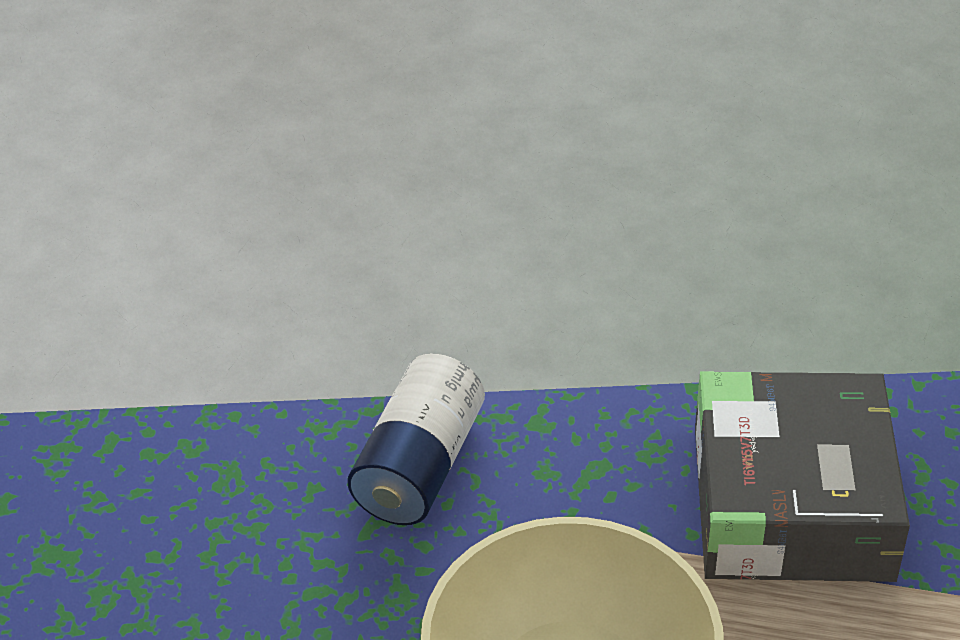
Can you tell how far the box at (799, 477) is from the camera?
2.1 ft.
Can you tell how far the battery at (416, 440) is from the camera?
2.2 ft.
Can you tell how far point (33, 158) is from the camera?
7.0 ft.
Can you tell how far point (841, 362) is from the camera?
6.1 ft.
